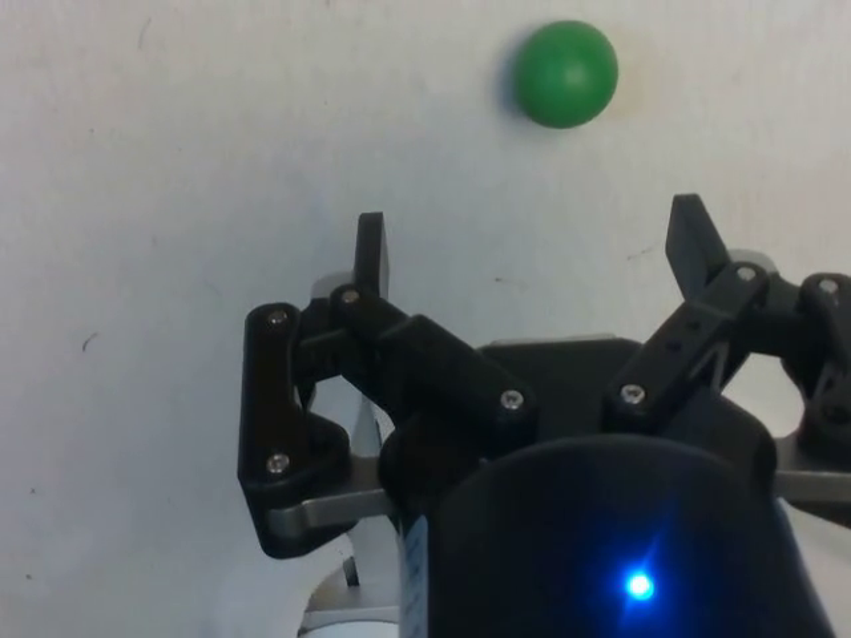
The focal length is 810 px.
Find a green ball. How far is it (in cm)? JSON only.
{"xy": [565, 67], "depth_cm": 32.8}
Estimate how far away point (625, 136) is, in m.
0.383
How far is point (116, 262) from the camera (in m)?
0.420
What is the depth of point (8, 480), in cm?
50.8
